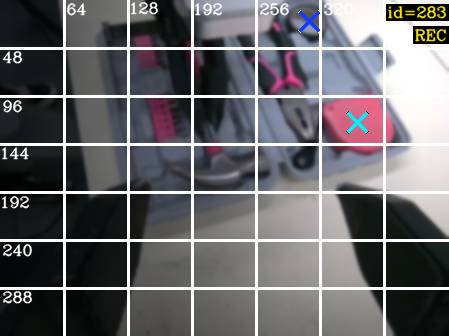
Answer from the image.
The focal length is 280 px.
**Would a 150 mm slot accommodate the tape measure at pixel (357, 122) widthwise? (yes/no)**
Yes.

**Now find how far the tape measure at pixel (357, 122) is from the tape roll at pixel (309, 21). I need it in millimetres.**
136 mm.

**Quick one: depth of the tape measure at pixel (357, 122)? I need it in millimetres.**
238 mm.

